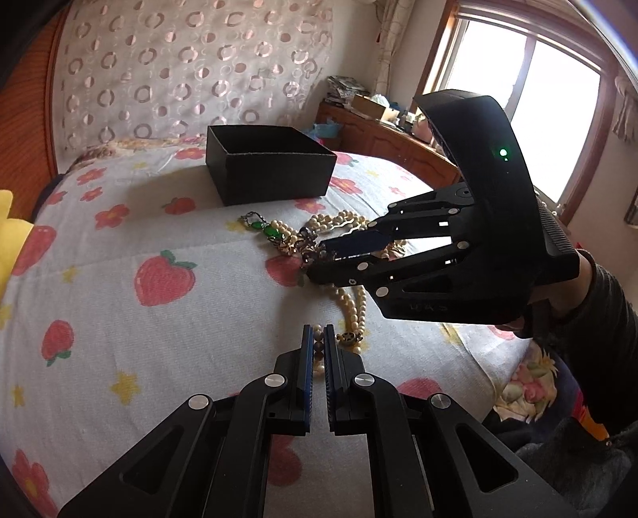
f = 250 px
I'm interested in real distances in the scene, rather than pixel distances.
distance from the spot at pixel 172,104 to the spot at pixel 383,148	65.7 inches
depth gap the spot at pixel 349,145 vs the spot at pixel 490,216	68.1 inches
depth reading for the spot at pixel 172,104	52.0 inches
which farther the spot at pixel 171,314 vs the spot at pixel 383,148	The spot at pixel 383,148
the spot at pixel 503,305 depth (from camera)	3.5 inches
